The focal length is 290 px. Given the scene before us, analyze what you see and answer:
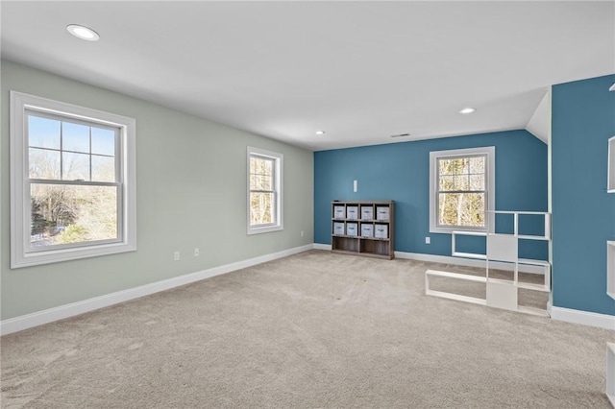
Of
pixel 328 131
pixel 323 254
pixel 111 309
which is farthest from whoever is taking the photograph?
pixel 323 254

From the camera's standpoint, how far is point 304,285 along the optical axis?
3.97 meters

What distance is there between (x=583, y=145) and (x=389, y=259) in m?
3.45

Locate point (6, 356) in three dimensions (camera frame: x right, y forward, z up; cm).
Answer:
(-224, 215, -113)

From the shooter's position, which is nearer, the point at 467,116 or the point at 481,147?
the point at 467,116

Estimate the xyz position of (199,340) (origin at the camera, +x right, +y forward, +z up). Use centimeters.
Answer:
(-91, 242, -114)

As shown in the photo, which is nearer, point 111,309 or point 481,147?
point 111,309

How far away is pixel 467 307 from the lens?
10.5 feet

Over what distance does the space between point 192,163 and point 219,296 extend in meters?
1.92

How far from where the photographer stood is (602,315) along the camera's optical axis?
8.94 feet

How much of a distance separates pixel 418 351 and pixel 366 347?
40cm

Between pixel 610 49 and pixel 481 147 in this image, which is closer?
pixel 610 49

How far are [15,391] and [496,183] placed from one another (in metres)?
6.17

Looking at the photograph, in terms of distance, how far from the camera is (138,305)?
10.5ft

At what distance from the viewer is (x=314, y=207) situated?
705cm

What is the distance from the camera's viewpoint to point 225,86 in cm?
310

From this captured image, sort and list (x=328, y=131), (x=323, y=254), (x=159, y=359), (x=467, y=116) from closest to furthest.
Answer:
(x=159, y=359) → (x=467, y=116) → (x=328, y=131) → (x=323, y=254)

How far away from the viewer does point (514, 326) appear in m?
2.73

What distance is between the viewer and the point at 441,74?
2.78 meters

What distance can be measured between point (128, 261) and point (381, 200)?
465 cm

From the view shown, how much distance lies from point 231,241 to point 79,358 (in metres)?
2.73

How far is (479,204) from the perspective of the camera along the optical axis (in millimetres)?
5168

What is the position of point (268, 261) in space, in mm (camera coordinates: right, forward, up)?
(-739, 5484, -1085)
